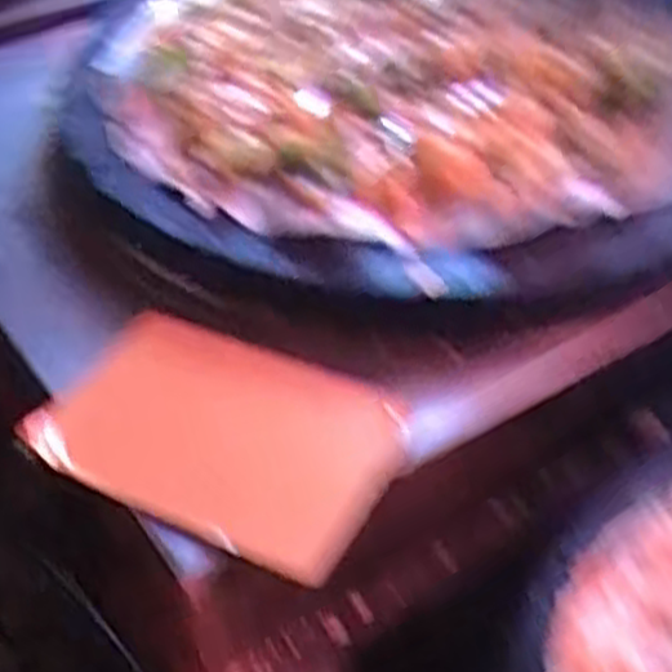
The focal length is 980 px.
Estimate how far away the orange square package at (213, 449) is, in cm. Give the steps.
Endpoints: (24, 418), (346, 551)
True size ≈ 14.4 cm
Size in pixels = √((346 - 24)² + (551 - 418)²) = 348 px
Depth = focal length · true size / size in pixels = 980 · 14.4 / 348 = 40.6 cm
